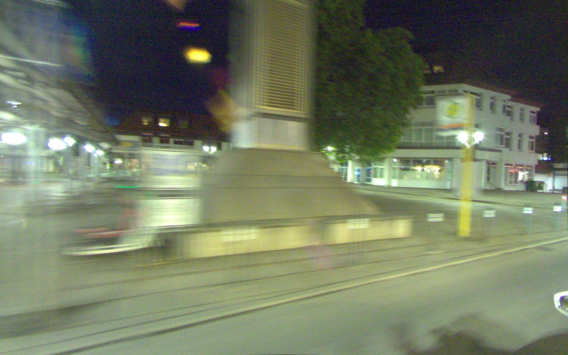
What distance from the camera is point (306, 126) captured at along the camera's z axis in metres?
7.94

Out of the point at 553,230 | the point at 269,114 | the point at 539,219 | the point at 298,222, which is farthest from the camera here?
the point at 539,219

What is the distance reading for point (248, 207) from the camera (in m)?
5.97

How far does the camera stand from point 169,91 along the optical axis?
14.9ft

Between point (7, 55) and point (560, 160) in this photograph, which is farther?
point (560, 160)

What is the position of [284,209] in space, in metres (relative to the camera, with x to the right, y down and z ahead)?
(-0.04, 0.61, 6.28)

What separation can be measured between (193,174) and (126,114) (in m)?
52.9

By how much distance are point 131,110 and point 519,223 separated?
55.2 meters

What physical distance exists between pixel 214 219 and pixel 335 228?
254 cm

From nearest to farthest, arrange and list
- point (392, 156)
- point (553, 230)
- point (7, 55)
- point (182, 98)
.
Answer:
point (7, 55) → point (182, 98) → point (553, 230) → point (392, 156)

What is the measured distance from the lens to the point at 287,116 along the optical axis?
25.3 feet

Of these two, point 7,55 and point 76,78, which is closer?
point 7,55

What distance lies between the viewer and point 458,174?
761cm

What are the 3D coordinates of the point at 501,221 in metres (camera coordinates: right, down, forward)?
(7.16, 1.33, 9.67)

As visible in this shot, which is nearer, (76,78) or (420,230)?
(76,78)

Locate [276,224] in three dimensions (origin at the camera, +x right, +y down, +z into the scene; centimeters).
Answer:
(-18, 82, 560)

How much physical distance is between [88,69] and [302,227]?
4456 millimetres

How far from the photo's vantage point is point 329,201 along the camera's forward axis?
691cm

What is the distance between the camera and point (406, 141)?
107 ft

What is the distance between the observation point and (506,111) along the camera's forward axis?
3888 cm

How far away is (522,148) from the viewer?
40.1 metres

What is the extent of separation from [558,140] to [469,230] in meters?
50.7

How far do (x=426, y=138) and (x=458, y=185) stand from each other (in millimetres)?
28024
